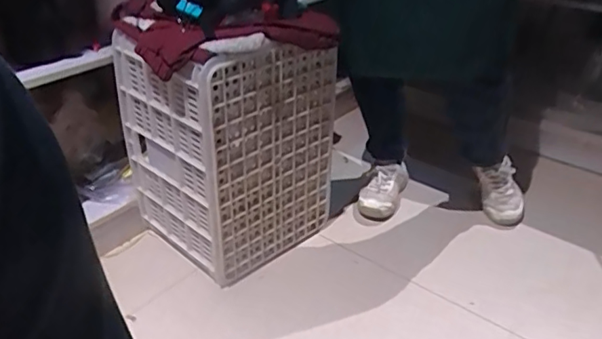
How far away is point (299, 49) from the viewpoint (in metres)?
1.024

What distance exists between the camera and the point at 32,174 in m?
0.226

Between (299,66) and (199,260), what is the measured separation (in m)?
0.464

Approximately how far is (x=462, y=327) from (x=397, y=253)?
0.238 metres

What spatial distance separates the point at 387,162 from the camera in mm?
1396

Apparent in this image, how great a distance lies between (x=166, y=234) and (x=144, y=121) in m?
0.283

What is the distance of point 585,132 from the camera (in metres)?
1.335

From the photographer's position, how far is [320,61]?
1.121 metres

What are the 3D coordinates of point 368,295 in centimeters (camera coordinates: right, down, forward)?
(14.2, 26.7, 114.2)

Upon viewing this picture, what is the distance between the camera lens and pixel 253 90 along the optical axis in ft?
3.201

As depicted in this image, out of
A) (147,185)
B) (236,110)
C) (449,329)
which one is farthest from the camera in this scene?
(147,185)

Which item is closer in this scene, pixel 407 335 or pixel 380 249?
pixel 407 335

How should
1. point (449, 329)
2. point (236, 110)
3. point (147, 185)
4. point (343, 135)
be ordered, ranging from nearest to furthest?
1. point (236, 110)
2. point (449, 329)
3. point (147, 185)
4. point (343, 135)

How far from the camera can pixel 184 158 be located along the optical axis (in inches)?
41.27

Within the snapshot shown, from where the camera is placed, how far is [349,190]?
149.7 centimetres

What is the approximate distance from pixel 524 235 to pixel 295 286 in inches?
21.21

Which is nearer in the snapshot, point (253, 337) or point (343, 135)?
point (253, 337)

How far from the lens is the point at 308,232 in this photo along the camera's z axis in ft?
4.288

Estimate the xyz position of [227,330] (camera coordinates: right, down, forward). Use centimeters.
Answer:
(-14.9, 32.6, 109.6)

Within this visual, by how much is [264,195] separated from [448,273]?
1.511 feet

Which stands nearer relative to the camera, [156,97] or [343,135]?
[156,97]

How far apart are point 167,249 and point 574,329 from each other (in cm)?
89.1

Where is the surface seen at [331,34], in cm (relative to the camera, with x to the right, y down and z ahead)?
(5.8, -25.5, 101.9)
